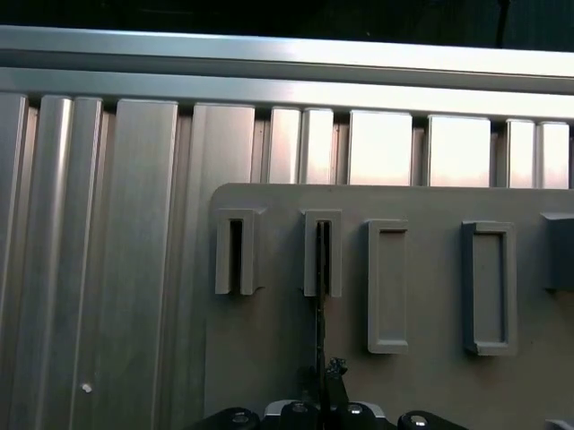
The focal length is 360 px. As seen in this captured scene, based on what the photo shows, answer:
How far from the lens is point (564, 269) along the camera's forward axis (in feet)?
0.512

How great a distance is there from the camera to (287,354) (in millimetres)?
166

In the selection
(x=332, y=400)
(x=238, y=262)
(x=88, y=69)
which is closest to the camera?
(x=332, y=400)

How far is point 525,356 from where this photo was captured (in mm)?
160

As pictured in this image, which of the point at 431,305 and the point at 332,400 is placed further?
the point at 431,305

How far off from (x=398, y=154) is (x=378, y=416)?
0.117 metres

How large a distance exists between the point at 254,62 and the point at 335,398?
0.507 ft

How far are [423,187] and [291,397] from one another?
0.381 feet

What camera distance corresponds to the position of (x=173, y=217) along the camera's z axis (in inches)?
6.84

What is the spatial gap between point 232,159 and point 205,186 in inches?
0.75

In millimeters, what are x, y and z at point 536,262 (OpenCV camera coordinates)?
(119, 20, 167)

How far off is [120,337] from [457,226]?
17.1cm

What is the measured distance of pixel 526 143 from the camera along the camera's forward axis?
0.577 ft

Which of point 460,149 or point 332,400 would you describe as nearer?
point 332,400

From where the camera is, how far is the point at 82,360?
0.564ft

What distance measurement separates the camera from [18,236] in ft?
0.573

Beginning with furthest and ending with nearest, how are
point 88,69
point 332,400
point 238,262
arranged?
1. point 88,69
2. point 238,262
3. point 332,400

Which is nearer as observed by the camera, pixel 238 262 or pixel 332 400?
pixel 332 400

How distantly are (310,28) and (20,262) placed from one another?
996mm

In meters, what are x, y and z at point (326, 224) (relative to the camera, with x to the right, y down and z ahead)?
(0.017, 0.002, 0.153)

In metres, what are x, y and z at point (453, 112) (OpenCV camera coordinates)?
(0.084, -0.054, 0.176)

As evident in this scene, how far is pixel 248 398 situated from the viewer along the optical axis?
0.166 metres

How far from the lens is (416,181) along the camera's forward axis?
177 mm
